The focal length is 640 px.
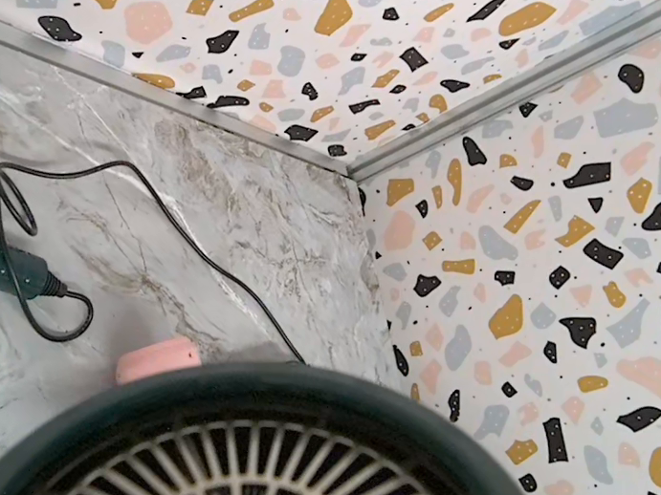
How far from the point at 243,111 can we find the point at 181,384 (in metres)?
0.794

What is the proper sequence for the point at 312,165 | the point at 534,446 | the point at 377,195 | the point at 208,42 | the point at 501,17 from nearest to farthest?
1. the point at 208,42
2. the point at 501,17
3. the point at 534,446
4. the point at 312,165
5. the point at 377,195

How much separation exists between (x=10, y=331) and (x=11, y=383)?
0.126 ft

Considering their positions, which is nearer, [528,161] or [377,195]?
[528,161]

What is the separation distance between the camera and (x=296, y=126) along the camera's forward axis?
92.5 centimetres

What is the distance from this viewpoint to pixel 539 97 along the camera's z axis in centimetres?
95.4

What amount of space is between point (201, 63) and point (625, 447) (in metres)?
0.682

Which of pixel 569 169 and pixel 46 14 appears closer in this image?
pixel 46 14

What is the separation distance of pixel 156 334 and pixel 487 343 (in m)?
0.528

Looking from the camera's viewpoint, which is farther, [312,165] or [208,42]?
[312,165]

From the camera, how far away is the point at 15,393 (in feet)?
1.532

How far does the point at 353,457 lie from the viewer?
85 millimetres

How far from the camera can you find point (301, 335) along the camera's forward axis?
0.794 meters

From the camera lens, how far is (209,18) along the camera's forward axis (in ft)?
2.192

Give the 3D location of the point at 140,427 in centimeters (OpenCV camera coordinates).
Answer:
(-2.6, 2.2, 8.4)

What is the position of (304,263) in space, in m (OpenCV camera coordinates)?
(-0.041, 0.019, 0.847)

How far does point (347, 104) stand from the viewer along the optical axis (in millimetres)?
905

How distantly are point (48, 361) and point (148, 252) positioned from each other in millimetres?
156

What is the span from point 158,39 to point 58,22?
0.107 metres

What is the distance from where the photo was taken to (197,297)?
66.3 centimetres

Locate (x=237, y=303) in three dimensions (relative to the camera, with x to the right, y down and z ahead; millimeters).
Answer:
(-109, 59, 714)

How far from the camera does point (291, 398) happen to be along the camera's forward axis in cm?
8.9

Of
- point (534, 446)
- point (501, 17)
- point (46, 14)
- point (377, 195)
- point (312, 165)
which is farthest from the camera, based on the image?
point (377, 195)
